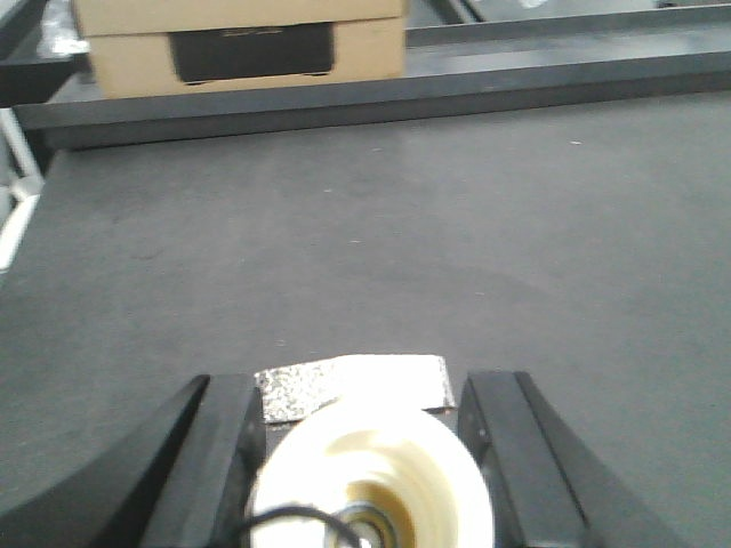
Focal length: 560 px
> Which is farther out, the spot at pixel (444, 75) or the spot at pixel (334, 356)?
spot at pixel (444, 75)
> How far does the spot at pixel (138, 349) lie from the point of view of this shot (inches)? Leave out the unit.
24.3
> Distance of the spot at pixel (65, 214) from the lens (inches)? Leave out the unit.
31.7
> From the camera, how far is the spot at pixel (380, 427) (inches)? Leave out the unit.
4.2
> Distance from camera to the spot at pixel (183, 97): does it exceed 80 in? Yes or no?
no
